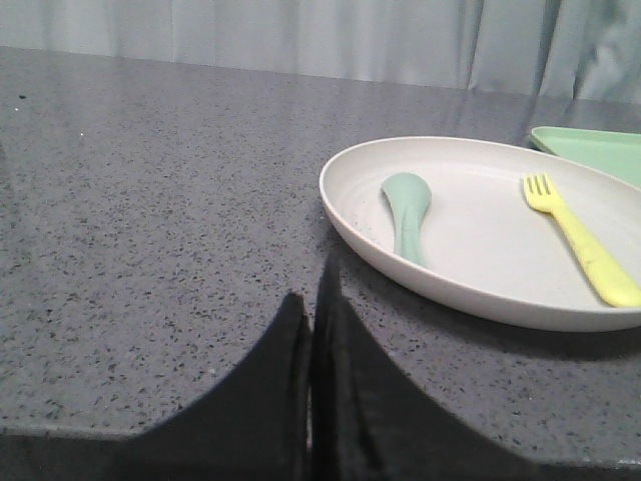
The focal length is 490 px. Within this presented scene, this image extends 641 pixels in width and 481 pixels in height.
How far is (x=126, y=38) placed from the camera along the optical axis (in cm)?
71.8

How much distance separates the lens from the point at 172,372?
19.9 centimetres

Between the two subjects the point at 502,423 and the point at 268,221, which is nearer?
the point at 502,423

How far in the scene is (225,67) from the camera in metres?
0.741

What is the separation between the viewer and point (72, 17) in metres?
0.705

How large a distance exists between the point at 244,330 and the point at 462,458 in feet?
0.565

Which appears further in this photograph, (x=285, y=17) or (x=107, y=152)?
(x=285, y=17)

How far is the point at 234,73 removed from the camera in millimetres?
708

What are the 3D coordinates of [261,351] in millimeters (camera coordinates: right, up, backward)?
(-11, -24, -91)

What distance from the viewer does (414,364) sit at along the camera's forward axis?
0.214 m

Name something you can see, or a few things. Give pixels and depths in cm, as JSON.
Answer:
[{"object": "grey-green spoon-like utensil", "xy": [406, 210], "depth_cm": 31.6}, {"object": "small pale-yellow plastic fork", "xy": [581, 241], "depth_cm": 29.9}, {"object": "round off-white matte plate", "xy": [481, 241], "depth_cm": 31.1}]

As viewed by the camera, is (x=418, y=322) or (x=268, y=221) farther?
(x=268, y=221)

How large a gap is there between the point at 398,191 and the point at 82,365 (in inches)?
8.49

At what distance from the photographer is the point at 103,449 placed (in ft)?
0.561

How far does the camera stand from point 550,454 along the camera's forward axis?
7.09 inches

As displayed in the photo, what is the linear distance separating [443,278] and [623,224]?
186 mm

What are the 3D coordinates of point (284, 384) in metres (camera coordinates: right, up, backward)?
(-0.006, -0.026, -0.077)

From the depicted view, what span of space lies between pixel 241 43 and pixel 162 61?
0.398 feet
